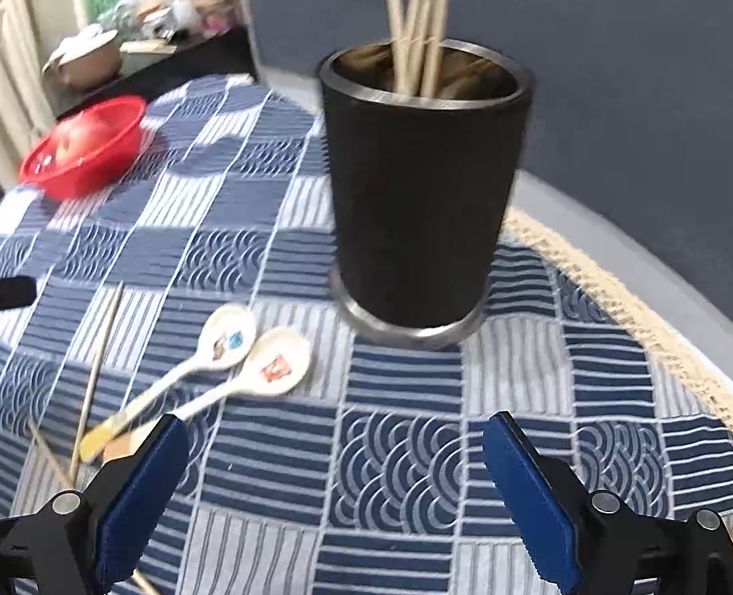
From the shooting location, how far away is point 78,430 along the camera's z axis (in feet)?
0.720

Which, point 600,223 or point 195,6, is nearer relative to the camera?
point 600,223

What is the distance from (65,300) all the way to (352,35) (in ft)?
1.383

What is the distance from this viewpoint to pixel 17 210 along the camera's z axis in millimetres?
388

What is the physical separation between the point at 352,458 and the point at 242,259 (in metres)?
0.178

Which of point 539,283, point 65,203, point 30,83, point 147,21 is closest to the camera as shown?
point 539,283

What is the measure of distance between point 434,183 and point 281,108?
377 millimetres

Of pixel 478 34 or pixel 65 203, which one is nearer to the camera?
pixel 478 34

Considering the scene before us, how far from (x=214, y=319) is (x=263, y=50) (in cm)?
52.2

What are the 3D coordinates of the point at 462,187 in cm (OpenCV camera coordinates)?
(4.3, -4.8, 17.5)

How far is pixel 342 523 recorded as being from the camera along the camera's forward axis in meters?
0.195

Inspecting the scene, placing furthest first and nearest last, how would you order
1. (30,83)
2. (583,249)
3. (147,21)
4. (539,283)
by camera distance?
(30,83) > (147,21) > (583,249) > (539,283)

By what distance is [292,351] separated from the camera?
0.257 m

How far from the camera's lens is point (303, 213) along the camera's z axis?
0.345 metres

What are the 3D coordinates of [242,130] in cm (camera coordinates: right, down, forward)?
(-14.1, -19.6, 43.9)

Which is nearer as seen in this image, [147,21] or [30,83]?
[147,21]

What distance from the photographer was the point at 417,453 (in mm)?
219

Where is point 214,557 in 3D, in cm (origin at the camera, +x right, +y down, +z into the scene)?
(-8.0, 14.2, 18.0)

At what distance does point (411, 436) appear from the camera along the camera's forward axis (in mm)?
226

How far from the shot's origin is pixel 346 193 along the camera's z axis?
0.202m

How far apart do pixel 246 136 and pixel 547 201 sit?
0.329 m

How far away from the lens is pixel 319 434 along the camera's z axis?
227 millimetres

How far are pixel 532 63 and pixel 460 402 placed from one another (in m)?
0.277
